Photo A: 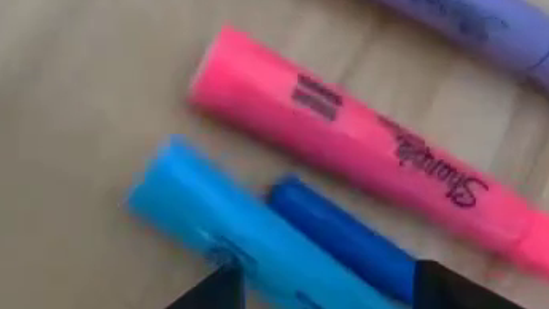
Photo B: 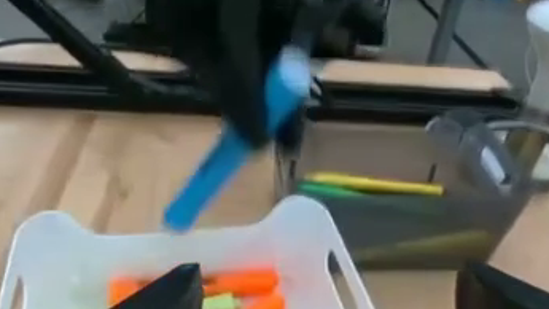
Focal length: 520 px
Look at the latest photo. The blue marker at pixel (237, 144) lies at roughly 23cm from the camera.
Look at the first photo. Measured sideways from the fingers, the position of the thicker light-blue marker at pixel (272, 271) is 1cm left.
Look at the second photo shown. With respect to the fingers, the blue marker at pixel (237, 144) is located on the left.
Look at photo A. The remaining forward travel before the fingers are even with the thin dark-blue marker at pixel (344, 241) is 1cm.
